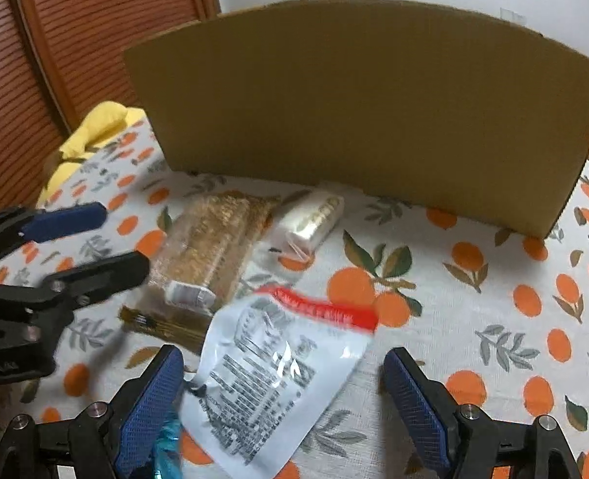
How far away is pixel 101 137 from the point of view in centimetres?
52.6

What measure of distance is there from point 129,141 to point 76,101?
1.676ft

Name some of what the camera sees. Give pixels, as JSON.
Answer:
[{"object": "orange-print cloth", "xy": [560, 335]}]

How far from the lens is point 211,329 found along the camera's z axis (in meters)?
0.113

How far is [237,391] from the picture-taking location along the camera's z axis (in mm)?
98

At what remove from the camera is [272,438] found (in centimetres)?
9.2

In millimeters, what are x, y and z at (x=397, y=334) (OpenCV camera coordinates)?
(46, 42, 124)

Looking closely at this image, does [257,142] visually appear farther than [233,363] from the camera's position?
Yes

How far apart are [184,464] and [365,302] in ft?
0.360

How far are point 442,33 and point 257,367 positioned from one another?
0.521 feet

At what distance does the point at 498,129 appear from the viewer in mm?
118

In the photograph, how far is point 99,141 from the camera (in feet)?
1.724

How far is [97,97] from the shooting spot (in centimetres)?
64.5

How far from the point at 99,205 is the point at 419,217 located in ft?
0.663

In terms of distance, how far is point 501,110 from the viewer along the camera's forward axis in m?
0.110

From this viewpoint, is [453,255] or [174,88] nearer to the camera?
[453,255]

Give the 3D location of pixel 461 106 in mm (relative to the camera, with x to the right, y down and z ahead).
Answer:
(81, -66, 120)

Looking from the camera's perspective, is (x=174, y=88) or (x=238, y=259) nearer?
(x=238, y=259)
